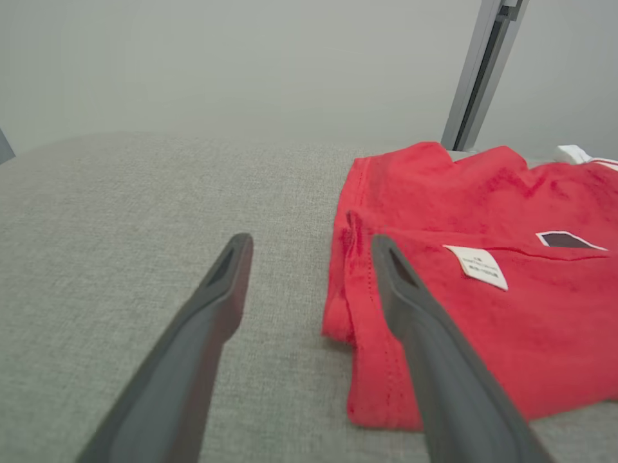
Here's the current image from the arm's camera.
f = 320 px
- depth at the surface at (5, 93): 0.66 metres
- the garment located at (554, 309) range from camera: 0.15 metres
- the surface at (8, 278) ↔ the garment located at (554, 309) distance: 0.30 metres
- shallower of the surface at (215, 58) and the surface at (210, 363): the surface at (210, 363)
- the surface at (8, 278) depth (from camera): 0.19 metres
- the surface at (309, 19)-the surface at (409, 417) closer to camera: the surface at (409, 417)
